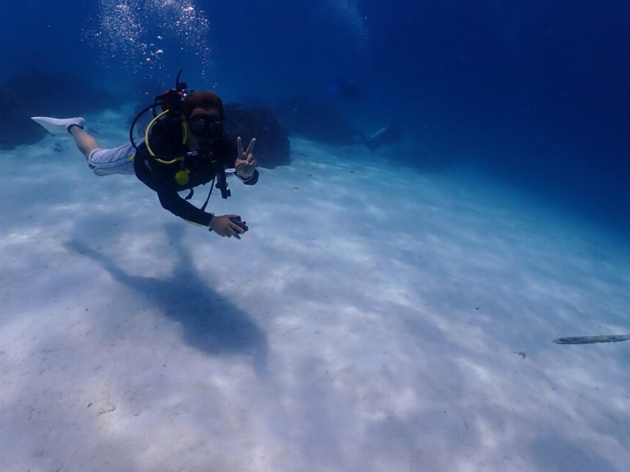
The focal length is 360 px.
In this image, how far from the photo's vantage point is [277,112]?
930 inches

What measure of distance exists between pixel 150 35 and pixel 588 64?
7122cm

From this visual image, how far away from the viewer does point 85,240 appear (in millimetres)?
5206

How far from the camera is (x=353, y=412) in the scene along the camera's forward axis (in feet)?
10.9

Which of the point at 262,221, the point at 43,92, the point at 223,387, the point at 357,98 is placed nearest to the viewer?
the point at 223,387

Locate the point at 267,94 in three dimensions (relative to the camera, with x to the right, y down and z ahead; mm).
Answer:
(-4892, -14327, 35896)

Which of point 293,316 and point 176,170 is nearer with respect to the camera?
point 176,170

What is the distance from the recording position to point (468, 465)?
10.4ft

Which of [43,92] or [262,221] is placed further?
[43,92]

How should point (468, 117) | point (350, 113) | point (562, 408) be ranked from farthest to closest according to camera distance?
point (468, 117) → point (350, 113) → point (562, 408)

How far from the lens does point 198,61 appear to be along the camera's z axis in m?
71.7

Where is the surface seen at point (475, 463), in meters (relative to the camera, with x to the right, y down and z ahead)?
(1.33, 1.90, 3.20)

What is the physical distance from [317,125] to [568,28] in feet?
158

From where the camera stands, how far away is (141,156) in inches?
152

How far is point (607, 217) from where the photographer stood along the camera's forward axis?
37521 millimetres

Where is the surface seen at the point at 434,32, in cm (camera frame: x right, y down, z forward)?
(2513, -4309, 7688)

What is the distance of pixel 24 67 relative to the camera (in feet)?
80.7

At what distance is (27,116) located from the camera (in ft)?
37.8

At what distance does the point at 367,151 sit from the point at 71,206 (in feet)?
61.6

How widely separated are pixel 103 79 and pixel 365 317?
4455 centimetres

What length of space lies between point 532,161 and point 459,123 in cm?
1302

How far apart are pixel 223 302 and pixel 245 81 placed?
56232 mm
